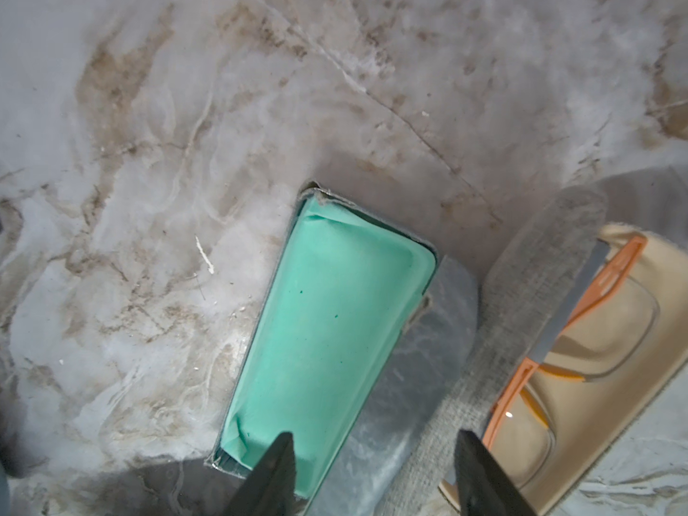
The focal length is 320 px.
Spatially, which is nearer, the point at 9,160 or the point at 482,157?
the point at 482,157

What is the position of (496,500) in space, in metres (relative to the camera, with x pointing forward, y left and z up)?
(0.064, -0.033, -0.048)

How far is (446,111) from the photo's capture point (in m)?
0.131

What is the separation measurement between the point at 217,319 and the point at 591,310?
0.181 m

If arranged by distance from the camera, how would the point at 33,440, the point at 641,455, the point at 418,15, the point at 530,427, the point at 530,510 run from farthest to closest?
the point at 33,440 → the point at 641,455 → the point at 530,427 → the point at 418,15 → the point at 530,510

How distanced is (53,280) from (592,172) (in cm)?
26.4

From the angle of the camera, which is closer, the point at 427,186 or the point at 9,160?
the point at 427,186

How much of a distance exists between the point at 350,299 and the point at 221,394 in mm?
100

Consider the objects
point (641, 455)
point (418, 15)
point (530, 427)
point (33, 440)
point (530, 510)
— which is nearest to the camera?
point (530, 510)

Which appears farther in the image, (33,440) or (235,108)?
(33,440)

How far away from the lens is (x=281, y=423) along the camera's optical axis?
0.182 metres

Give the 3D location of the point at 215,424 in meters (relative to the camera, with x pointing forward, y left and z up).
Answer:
(0.202, 0.076, -0.094)

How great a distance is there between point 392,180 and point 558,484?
15.4 cm

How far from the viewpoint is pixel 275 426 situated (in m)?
0.183

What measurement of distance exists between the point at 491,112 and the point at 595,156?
0.050 metres

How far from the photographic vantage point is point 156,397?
200 mm

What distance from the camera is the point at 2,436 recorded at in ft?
0.731

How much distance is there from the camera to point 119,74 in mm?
144

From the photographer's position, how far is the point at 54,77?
148 millimetres

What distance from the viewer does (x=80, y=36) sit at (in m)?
0.141

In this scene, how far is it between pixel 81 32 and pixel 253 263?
0.106m

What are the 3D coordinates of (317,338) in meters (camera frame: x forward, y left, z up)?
(0.165, 0.012, -0.038)

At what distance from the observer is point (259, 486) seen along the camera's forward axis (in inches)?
2.90
